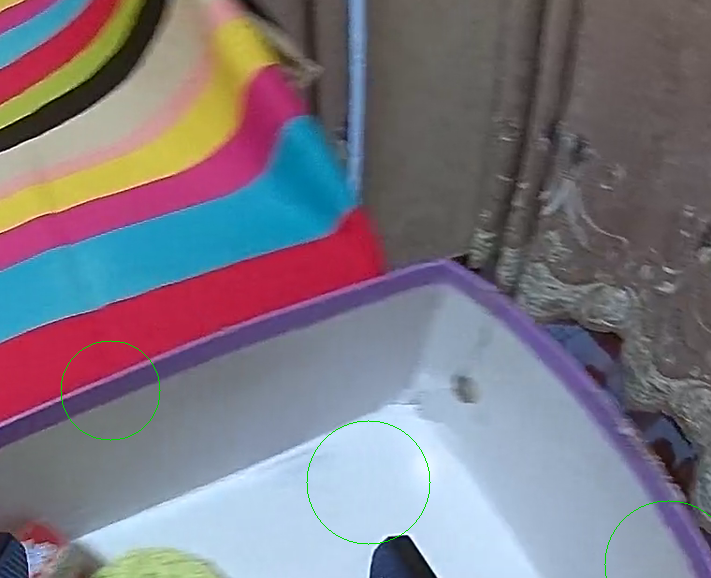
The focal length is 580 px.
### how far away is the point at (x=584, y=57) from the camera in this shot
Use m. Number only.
0.742

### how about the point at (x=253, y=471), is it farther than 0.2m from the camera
Yes

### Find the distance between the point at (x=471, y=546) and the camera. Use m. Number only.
0.293

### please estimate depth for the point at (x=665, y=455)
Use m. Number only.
0.954

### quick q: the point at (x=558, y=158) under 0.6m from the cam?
No

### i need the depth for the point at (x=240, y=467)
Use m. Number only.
0.304

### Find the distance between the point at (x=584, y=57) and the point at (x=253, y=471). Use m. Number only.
0.735

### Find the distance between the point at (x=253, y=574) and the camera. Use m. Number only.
0.265

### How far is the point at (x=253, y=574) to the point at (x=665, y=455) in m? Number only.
0.960

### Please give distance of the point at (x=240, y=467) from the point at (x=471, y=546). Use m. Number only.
0.138

